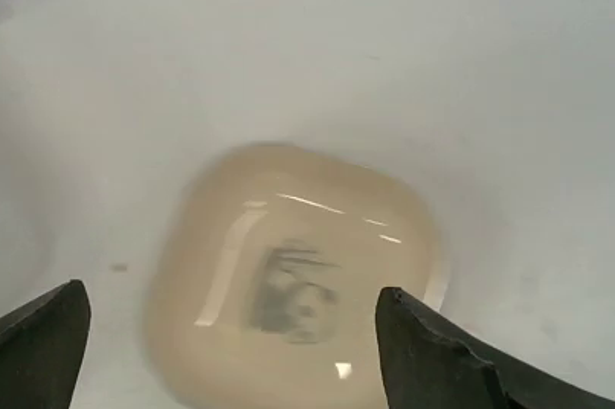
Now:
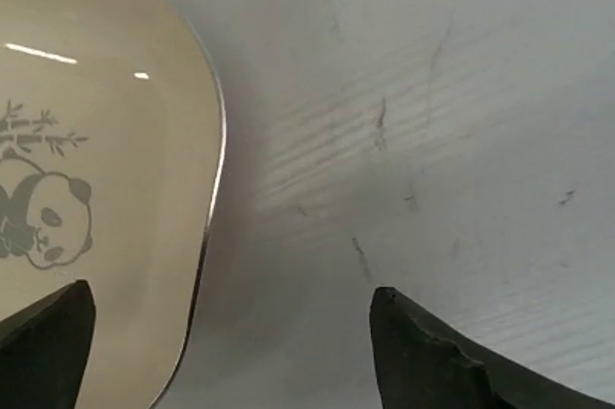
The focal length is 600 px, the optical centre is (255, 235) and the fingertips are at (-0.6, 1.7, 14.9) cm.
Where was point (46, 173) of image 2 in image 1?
[307, 283]
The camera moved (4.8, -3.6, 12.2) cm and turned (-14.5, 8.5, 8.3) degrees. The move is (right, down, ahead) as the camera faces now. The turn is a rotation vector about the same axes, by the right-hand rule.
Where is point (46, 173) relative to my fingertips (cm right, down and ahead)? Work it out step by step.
In image 1: (307, 283)
Lens distortion: small
Corrected for the turn = (307, 283) rotated by (14.5, -8.5, -8.3) degrees = (213, 129)
Shift in x = 213 - 46 = 167 px
Pixels from centre = 213 - 255 = -42 px
Depth = (focal length × move right - pixels from centre × move ahead) / shift = (600 × 4.8 - (-42) × 12.2) / 167 = (2880 - (-512.4)) / 167 = 3392.4 / 167 = 20.3 cm
Right of the camera = (x - centre x) × depth / focal length = (46 - 255) × 20.3 / 600 = -7.1 cm
Down from the camera = (y - centre y) × depth / focal length = (173 - 235) × 20.3 / 600 = -2.1 cm
Offset = (right, down, depth) - fingertips = (-7.1, -2.1, 20.3) - (-0.6, 1.7, 14.9) = (-6.5, -3.8, 5.4) cm
Would closing now pinch that exact spot? no
